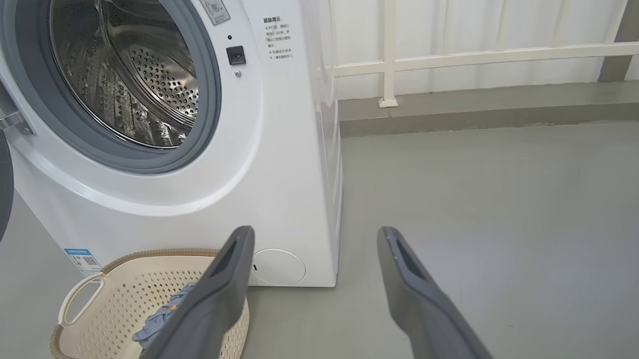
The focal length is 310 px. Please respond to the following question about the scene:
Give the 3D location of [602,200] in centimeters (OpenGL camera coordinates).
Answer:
(67.0, -5.0, -75.2)

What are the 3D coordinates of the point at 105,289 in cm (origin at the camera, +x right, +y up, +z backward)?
(-38.5, -19.8, -53.7)

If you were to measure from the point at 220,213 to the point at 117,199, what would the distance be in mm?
198

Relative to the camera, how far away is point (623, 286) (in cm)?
55.5

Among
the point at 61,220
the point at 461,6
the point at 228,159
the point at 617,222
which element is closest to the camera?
the point at 228,159

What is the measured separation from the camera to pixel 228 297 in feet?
0.232

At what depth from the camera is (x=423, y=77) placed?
4.151ft

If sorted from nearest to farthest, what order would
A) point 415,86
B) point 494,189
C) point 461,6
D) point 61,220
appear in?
point 61,220, point 494,189, point 461,6, point 415,86

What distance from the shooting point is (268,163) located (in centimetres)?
45.3

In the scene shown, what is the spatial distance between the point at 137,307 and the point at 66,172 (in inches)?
11.22

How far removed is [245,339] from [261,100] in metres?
0.402

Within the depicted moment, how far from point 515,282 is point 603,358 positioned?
0.161 meters

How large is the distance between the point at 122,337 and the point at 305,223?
0.411m

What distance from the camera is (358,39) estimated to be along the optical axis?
113.0 cm

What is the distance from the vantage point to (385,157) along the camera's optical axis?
105.1cm

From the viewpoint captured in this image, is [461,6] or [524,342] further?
[461,6]

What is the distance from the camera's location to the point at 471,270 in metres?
0.626

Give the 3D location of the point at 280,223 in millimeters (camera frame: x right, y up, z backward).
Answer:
(-65, -72, -514)

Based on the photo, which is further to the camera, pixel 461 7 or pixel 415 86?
pixel 415 86

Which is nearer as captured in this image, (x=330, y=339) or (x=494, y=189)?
(x=330, y=339)

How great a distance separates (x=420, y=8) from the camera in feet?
3.514

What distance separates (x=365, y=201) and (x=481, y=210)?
28.0 cm

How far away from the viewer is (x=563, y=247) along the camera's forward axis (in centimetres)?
64.8
